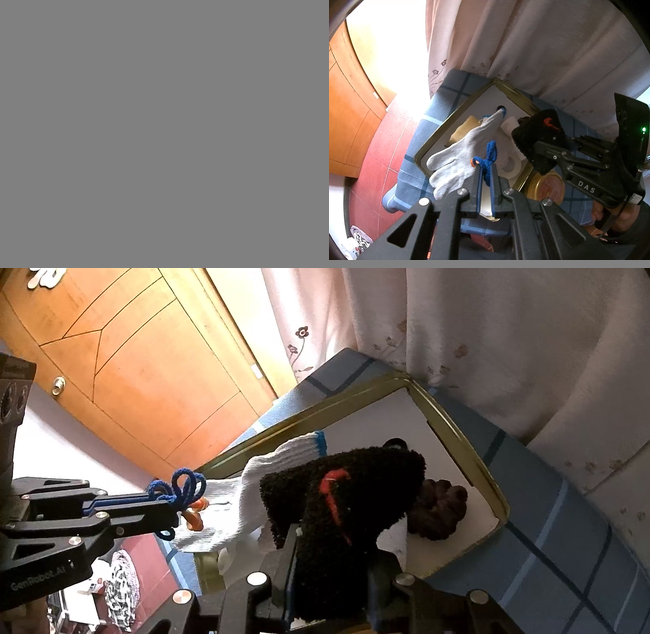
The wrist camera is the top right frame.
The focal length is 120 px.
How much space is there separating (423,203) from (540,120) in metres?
0.165

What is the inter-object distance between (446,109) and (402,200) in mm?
242

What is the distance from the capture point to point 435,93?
295 millimetres

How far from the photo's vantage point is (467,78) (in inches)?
13.09

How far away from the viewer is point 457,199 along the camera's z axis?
0.241 feet

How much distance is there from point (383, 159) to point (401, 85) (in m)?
0.806

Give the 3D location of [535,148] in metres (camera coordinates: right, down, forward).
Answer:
(0.066, 0.015, 0.158)

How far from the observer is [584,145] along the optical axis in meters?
0.140

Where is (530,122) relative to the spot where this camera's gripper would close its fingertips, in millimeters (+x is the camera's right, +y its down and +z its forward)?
(61, -54, 30)

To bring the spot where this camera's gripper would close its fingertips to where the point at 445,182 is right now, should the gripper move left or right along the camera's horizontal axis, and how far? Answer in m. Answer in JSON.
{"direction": "left", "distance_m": 0.066}

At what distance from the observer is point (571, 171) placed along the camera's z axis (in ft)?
0.322

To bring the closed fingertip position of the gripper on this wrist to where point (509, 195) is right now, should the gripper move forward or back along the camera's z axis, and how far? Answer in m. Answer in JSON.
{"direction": "back", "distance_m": 0.051}

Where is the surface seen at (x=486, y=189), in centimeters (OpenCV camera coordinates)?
(-0.1, 11.1, 24.1)

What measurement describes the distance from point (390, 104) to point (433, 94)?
103.9cm

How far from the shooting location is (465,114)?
28.4 cm

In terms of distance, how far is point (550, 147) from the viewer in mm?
142

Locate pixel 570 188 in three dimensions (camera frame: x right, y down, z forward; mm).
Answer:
(266, 164, 296)

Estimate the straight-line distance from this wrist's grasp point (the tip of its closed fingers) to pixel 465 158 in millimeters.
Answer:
81

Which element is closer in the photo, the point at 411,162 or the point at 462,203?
the point at 462,203

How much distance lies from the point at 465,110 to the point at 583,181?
0.270 metres

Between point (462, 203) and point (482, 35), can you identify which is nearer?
point (462, 203)

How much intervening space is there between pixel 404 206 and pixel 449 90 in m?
0.311

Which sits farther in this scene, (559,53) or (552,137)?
(559,53)

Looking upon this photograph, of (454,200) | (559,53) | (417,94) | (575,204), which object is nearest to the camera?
(454,200)

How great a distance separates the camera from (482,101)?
304mm

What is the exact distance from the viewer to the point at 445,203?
0.068m

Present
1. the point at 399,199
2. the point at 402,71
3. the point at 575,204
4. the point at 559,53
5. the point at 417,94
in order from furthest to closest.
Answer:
1. the point at 417,94
2. the point at 402,71
3. the point at 575,204
4. the point at 559,53
5. the point at 399,199
